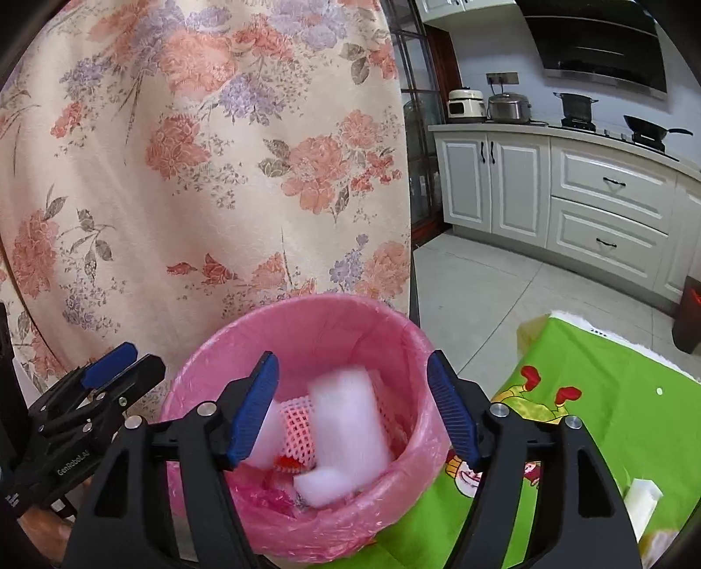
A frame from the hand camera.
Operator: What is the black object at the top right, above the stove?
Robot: A range hood
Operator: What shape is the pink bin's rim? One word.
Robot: Round
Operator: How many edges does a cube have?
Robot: A cube has 12 edges.
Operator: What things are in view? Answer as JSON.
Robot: ["floral curtain", "lined bin", "gripper", "kitchen cabinets", "range hood", "pot", "frying pan", "rice cooker", "green tablecloth", "tiled floor"]
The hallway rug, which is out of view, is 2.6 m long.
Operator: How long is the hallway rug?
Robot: The hallway rug is 2.6 m long.
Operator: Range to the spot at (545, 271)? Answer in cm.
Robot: 126.6
